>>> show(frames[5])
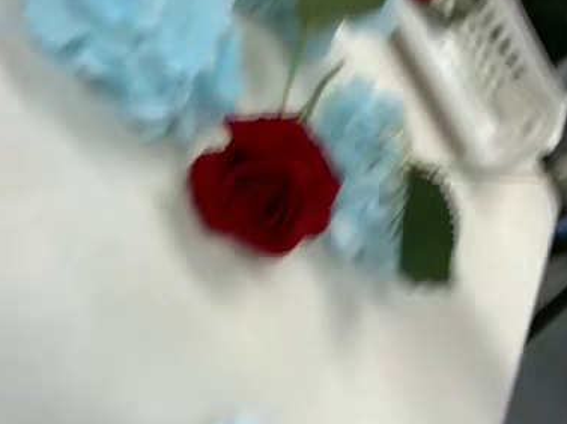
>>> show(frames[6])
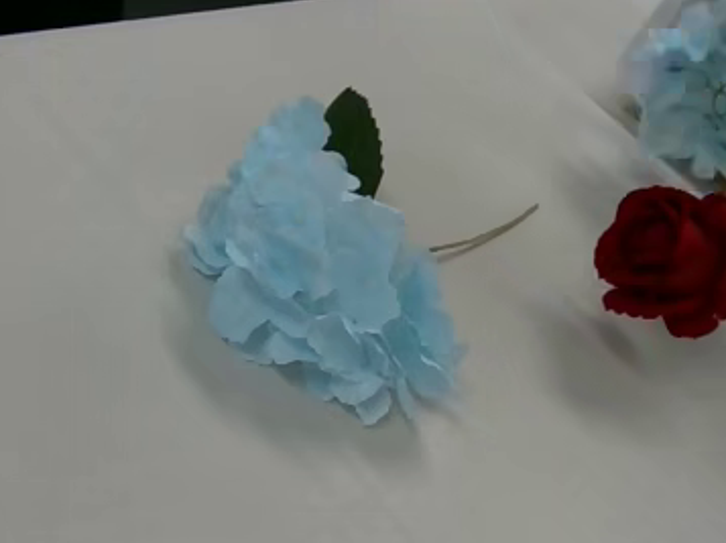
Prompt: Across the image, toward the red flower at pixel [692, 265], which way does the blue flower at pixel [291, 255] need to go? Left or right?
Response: right

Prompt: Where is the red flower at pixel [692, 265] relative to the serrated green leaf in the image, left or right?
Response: right

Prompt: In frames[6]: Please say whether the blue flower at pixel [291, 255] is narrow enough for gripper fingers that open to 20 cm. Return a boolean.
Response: True

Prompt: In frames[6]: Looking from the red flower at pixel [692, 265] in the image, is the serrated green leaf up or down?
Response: up

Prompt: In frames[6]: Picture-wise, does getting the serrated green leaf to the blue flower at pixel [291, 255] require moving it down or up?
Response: down

